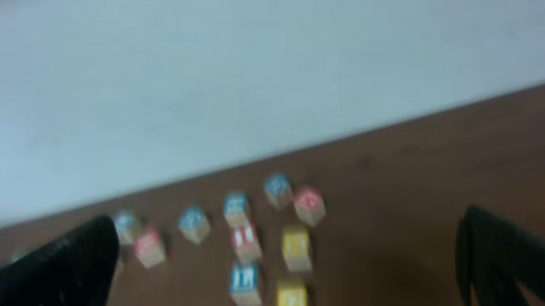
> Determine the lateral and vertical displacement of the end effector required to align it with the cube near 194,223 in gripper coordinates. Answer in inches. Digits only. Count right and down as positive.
[-5.0, 10.4]
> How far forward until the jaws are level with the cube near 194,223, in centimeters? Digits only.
30.1
